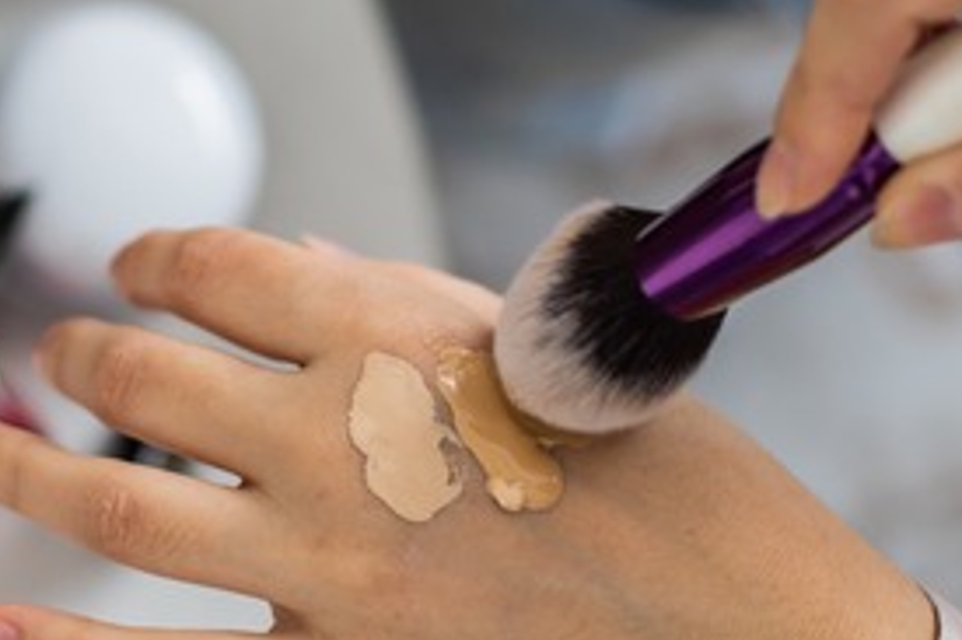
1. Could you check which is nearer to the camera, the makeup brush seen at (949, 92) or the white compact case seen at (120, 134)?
Going with the makeup brush.
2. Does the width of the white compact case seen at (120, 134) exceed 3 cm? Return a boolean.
true
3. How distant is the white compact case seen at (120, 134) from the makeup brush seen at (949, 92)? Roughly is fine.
Roughly 0.29 m in a straight line.
